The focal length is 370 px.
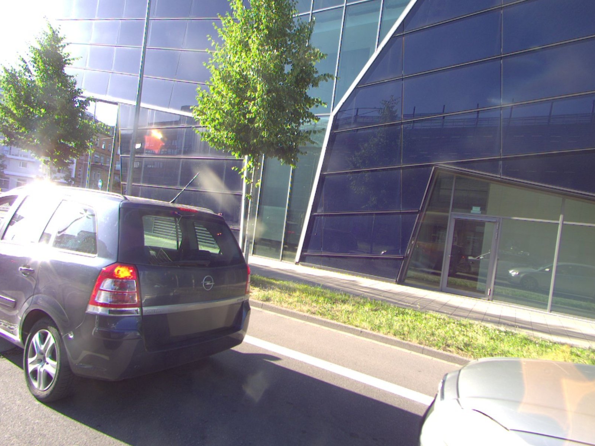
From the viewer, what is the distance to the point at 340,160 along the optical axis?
41.1 feet

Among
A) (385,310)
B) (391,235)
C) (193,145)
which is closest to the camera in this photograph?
(385,310)

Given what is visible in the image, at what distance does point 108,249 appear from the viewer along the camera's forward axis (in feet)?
8.67

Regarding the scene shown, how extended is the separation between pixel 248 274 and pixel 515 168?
8.98 meters

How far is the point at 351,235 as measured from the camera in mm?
12071

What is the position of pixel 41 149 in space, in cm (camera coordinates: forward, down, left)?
(1308, -250, 907)

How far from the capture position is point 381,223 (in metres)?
11.6

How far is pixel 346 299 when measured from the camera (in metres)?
8.16

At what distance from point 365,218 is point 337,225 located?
1.03 meters

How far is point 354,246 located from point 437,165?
3.45 meters

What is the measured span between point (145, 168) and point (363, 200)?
37.5 ft

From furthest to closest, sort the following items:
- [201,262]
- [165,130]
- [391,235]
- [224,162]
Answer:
[165,130], [224,162], [391,235], [201,262]

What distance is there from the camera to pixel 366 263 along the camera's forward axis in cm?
1177

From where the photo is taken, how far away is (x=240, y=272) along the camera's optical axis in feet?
11.5

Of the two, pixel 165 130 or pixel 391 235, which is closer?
pixel 391 235

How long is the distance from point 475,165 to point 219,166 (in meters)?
9.66

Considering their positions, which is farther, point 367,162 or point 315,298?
point 367,162

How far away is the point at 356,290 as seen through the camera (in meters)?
9.46

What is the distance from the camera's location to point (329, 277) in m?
11.2

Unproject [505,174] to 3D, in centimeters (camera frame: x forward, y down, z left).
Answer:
(996, -126, -563)

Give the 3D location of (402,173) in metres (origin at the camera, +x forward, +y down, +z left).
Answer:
(11.40, -1.46, -3.24)

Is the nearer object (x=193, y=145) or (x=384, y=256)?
(x=384, y=256)

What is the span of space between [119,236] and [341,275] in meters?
9.66
